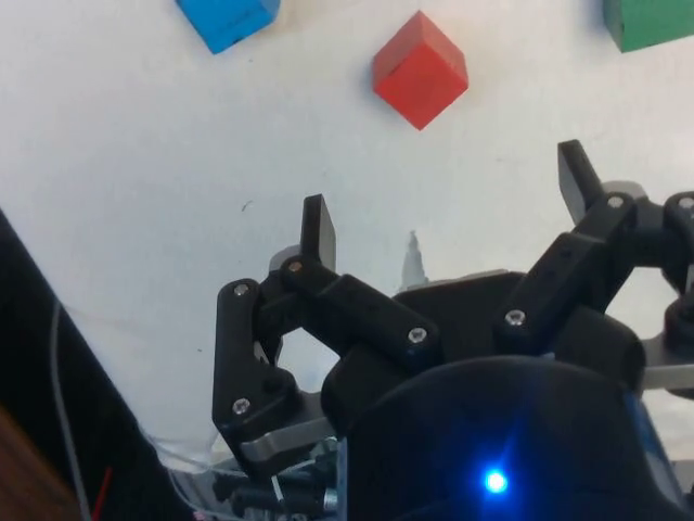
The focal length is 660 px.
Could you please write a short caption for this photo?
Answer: An open robot gripper reaches over a white tabletop towards a few colourful blocks.
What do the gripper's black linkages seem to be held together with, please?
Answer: They seem to be held together with silvery metal screws or bolts.
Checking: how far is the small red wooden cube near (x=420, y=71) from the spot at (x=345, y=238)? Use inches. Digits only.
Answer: 8
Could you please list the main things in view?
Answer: Three coloured blocks, a black gripper, a white surface
